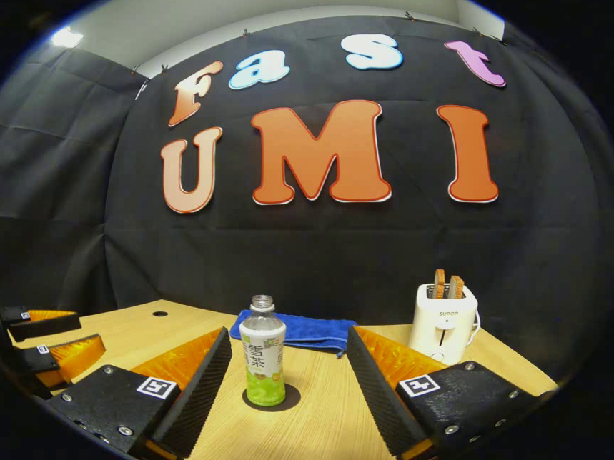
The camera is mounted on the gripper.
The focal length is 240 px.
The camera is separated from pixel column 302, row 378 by 0.349 metres.
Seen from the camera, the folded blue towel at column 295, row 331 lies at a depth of 0.512 metres.
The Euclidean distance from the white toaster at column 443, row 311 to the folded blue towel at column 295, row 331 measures 0.347 metres.
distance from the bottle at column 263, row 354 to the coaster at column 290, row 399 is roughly 0.148 metres
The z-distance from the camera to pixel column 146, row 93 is 0.884 metres.
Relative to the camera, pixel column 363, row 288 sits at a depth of 0.571 metres.
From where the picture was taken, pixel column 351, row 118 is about 0.551 metres away.
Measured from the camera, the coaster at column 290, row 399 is 0.280 metres away.
